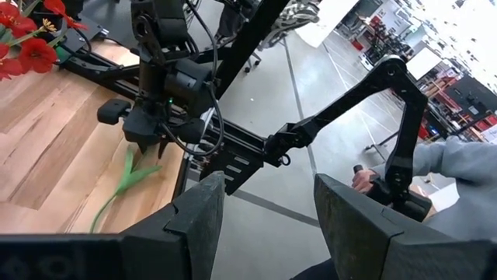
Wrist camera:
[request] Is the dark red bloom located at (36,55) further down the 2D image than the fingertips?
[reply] No.
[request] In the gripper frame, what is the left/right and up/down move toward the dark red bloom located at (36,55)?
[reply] The in-plane displacement from the gripper axis to the dark red bloom located at (36,55) amounts to 217 mm to the left and 52 mm up.
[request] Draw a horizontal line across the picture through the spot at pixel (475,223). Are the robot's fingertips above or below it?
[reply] The robot's fingertips appear above the spot at pixel (475,223) in the picture.
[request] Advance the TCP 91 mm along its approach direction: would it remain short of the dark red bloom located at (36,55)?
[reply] Yes
